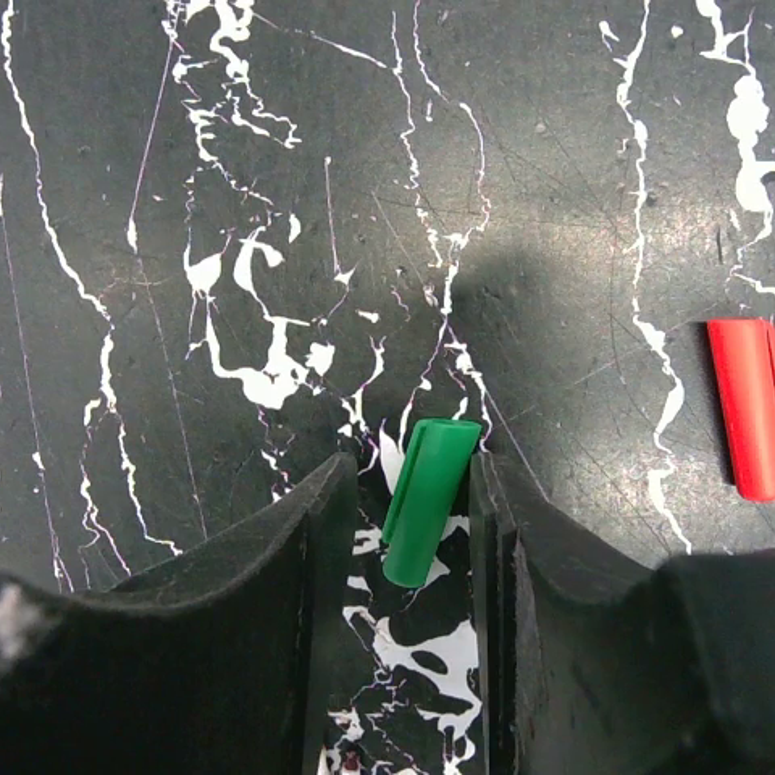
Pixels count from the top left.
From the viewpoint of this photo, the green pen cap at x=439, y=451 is 14.5 cm away.
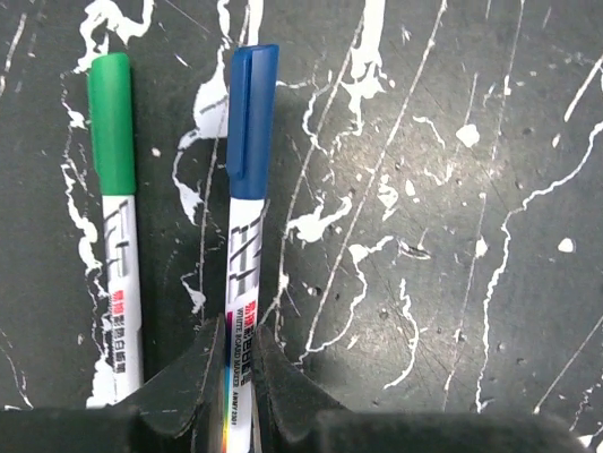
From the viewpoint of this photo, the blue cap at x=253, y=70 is 11.4 cm away.
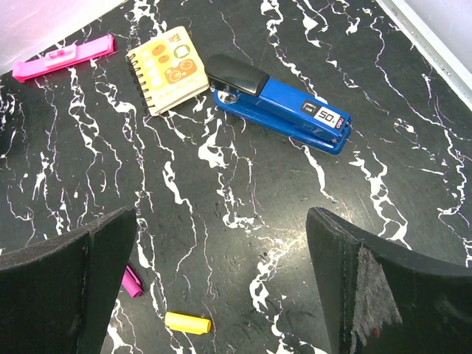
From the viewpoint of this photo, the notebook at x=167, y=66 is 35.1 cm away.
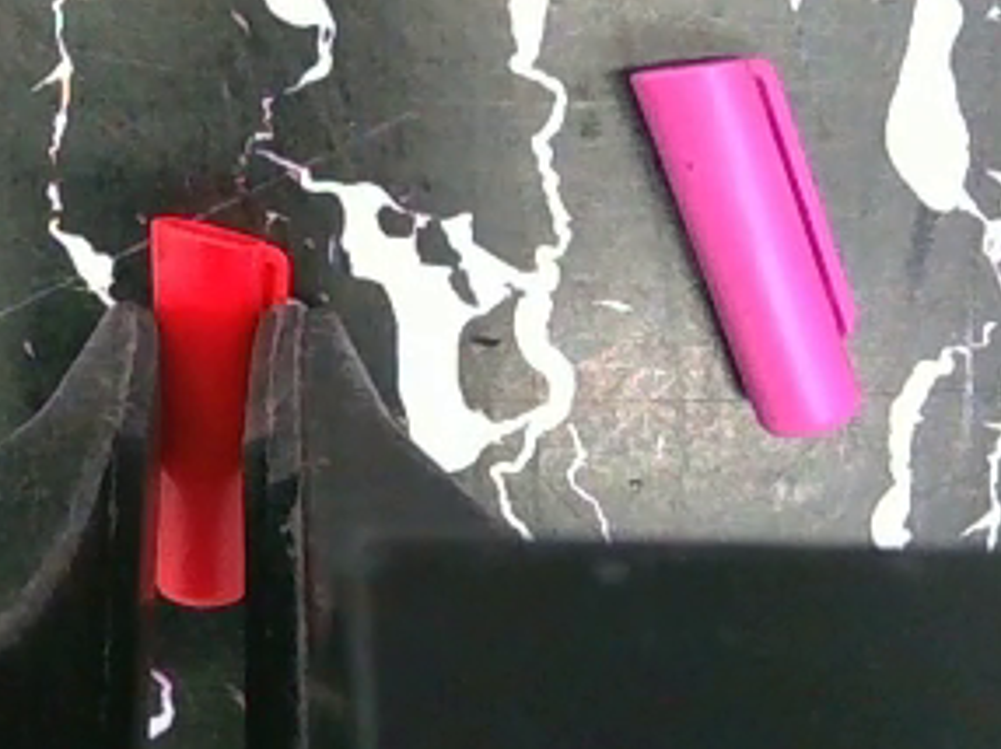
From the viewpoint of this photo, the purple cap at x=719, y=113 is 13.7 cm away.
